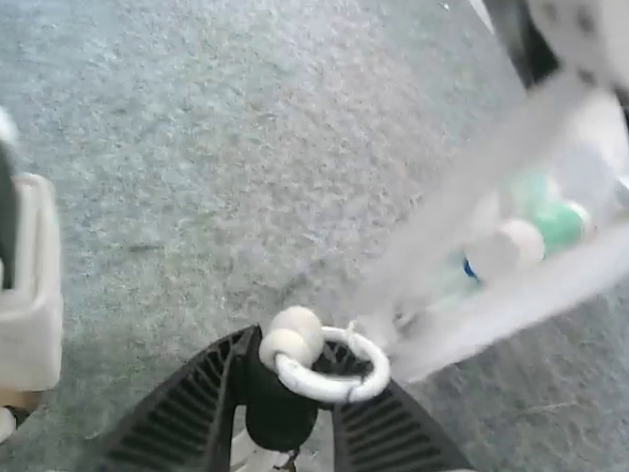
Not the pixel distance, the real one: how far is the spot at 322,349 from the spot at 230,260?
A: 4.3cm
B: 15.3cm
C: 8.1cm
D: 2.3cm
B
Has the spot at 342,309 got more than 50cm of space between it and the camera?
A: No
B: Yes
A
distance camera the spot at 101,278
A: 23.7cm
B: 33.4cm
A
